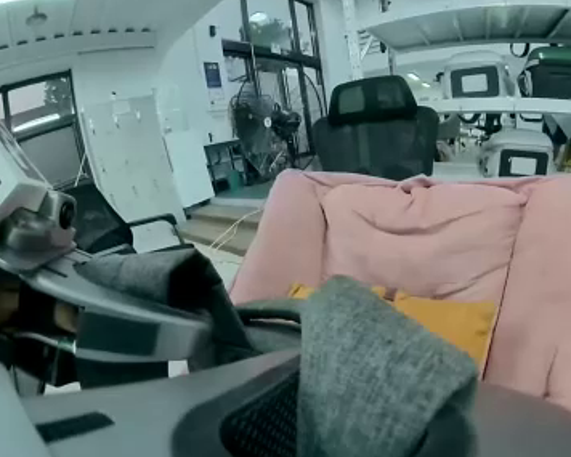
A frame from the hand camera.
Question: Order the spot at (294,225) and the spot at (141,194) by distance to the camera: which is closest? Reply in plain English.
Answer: The spot at (294,225) sits closer.

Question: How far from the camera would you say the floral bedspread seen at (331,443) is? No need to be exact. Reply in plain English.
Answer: No floral bedspread in view, so I can't say.

